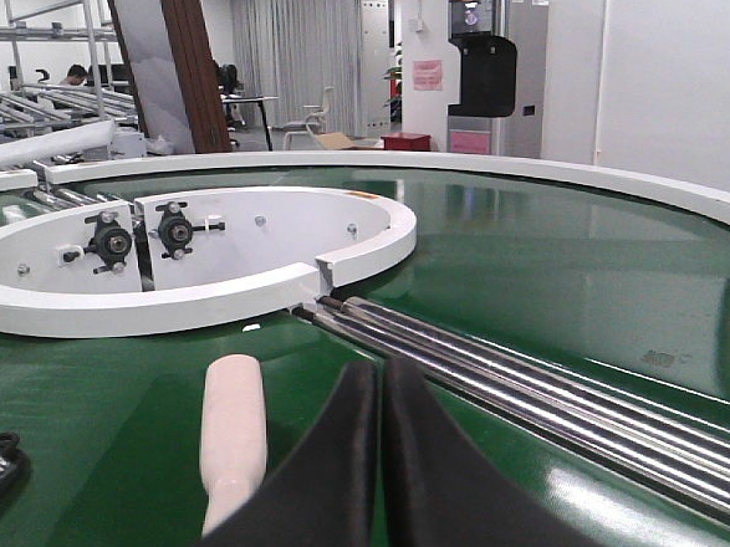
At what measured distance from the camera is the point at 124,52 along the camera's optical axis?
7.371ft

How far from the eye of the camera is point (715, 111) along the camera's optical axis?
3.010m

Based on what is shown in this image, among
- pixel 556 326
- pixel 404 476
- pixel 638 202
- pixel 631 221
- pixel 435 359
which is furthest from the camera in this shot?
pixel 638 202

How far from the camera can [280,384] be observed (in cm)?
52.5

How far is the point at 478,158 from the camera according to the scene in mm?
1486

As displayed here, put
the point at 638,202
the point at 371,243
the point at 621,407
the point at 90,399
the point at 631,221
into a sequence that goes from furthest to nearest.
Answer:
the point at 638,202, the point at 631,221, the point at 371,243, the point at 90,399, the point at 621,407

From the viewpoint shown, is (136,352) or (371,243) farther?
(371,243)

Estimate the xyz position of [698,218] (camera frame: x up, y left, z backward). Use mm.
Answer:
(92, -552, -1013)

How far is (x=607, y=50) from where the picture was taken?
3.301 metres

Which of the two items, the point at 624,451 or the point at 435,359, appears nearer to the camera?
the point at 624,451

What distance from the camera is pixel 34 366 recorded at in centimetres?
57.0

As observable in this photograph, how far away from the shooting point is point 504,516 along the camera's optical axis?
0.238 ft

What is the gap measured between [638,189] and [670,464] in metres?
0.874

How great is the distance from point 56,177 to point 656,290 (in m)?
1.327

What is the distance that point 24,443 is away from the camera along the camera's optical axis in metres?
0.458

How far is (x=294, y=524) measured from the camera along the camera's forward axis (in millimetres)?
73

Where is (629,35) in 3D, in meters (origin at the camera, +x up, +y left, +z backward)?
(1.260, -1.398, -3.198)

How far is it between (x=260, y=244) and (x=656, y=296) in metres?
0.715

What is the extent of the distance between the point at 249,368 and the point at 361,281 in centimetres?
35.2

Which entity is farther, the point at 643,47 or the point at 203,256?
the point at 643,47

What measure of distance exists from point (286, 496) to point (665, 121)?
3.592 m

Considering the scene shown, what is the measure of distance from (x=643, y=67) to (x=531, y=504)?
361.4 cm

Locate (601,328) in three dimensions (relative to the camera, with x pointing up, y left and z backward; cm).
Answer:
(-5.4, -23.3, -60.8)
